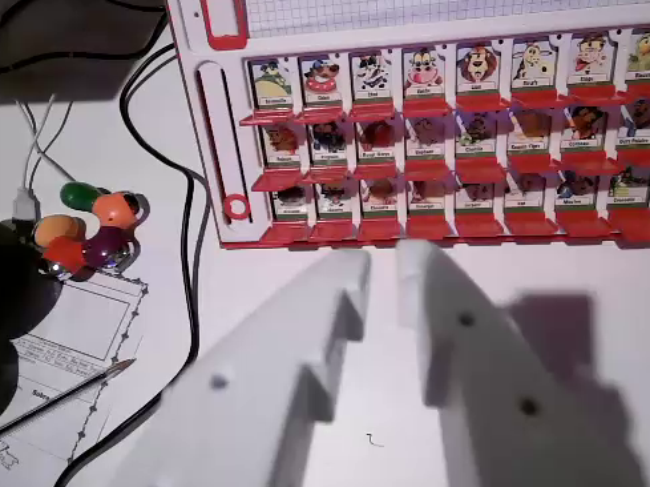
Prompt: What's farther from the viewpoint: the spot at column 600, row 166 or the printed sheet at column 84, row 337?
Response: My answer is the printed sheet at column 84, row 337.

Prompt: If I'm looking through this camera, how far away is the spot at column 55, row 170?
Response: Close to 39.8 centimeters.

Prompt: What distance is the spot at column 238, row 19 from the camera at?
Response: It's about 26.4 centimeters away.

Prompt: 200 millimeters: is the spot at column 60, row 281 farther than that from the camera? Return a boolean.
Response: True

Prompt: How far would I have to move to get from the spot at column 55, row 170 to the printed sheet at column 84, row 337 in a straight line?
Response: The distance is about 15.0 centimeters.

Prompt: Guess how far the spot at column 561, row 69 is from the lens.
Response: I'd say 25.3 centimeters.

